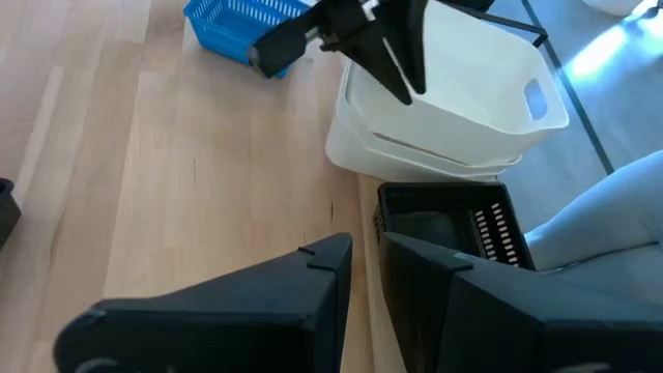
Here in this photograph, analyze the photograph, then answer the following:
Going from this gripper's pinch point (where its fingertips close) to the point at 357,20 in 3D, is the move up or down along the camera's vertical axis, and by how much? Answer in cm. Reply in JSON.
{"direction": "up", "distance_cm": 13.6}

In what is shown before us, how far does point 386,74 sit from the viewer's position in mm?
255

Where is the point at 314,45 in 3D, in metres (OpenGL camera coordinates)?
(-0.033, 0.243, -0.561)

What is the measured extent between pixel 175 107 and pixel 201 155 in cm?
7.9

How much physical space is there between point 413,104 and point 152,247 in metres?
0.30

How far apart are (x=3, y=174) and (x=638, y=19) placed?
373.6 centimetres

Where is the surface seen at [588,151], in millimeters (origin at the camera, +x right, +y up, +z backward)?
(1331, 199, -1735)

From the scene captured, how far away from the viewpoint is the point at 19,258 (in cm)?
31.0

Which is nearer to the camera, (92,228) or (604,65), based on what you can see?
(92,228)

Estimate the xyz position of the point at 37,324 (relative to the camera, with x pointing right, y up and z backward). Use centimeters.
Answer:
(-26.1, -11.9, -29.2)

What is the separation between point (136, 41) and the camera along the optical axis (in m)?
0.46

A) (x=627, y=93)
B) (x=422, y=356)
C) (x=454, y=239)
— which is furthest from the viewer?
(x=627, y=93)

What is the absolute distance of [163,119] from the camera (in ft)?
1.37

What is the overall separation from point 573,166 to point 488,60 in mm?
1580

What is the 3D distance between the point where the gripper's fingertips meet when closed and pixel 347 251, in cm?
2.4

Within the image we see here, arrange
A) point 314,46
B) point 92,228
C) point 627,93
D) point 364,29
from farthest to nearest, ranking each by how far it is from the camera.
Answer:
point 627,93 → point 314,46 → point 92,228 → point 364,29

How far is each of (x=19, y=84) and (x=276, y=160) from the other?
0.992 feet

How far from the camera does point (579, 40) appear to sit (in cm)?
220.8

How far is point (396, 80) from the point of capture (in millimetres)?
261

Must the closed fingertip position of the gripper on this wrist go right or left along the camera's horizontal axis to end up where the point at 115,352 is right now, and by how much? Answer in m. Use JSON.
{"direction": "left", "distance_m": 0.034}

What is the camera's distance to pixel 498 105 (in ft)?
1.43

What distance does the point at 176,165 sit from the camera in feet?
1.30

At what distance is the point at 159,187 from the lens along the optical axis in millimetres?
379

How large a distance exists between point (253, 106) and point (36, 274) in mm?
301

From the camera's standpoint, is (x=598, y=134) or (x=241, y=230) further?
(x=598, y=134)

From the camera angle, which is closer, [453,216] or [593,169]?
[453,216]

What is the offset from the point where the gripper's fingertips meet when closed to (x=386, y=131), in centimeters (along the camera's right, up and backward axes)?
(4.2, 7.7, -22.4)
